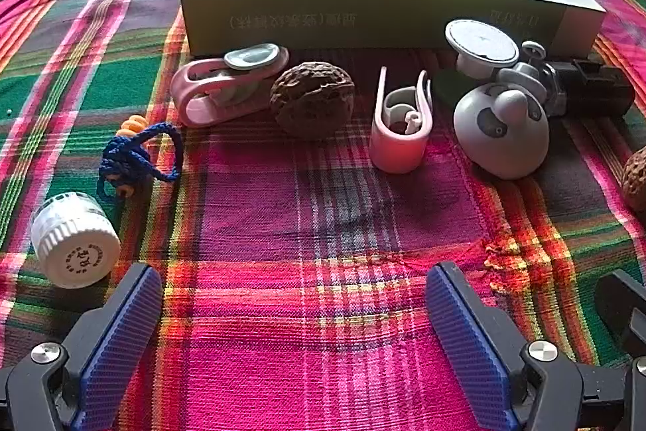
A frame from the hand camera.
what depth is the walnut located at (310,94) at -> About 0.143m.
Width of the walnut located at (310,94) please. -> It's about 0.030m across.
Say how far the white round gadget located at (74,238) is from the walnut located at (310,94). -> Best guess: 0.091m.
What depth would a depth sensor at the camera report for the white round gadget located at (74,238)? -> About 0.104m from the camera.
